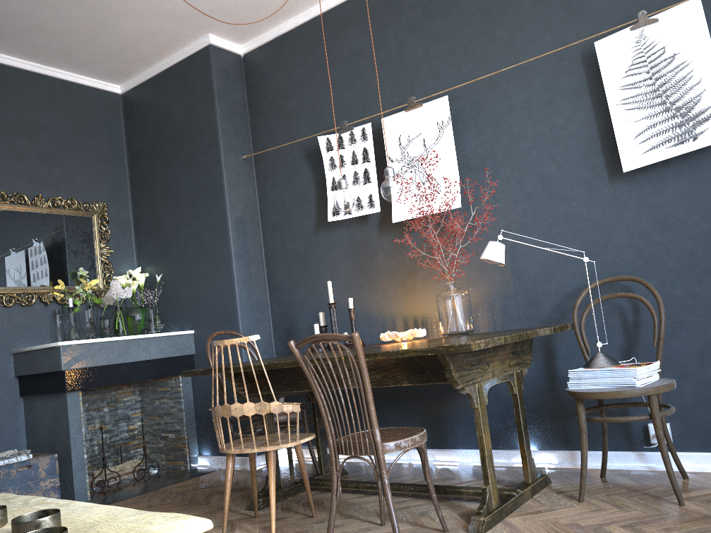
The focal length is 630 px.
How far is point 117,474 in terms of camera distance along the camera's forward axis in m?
4.08

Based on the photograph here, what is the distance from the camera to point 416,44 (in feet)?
12.4

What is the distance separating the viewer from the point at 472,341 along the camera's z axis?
2.24m

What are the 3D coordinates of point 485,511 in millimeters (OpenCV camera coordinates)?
(503, 949, 2411)

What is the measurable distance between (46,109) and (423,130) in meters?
2.82

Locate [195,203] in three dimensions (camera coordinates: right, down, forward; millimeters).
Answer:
(-1154, -452, 4513)

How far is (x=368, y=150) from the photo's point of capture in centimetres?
385

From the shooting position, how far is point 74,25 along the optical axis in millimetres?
4078

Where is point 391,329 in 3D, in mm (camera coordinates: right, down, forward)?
(222, 387, 3847)

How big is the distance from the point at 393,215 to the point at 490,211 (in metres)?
0.57

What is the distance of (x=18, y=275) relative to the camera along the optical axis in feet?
13.7

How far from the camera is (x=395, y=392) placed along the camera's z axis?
3.82m

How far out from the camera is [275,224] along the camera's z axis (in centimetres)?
445

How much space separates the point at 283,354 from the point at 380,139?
1.63 m

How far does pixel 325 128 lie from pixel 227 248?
1051mm

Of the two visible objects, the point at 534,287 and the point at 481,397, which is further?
the point at 534,287

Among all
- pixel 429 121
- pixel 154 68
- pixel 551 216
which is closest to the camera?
pixel 551 216

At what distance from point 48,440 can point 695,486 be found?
3574mm

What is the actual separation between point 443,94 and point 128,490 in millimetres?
3091

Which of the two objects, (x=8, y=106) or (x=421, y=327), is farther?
(x=8, y=106)

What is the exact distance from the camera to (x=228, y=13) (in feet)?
13.6

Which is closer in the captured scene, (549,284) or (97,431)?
(549,284)

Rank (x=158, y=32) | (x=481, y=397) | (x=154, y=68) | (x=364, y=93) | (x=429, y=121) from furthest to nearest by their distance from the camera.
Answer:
(x=154, y=68), (x=158, y=32), (x=364, y=93), (x=429, y=121), (x=481, y=397)
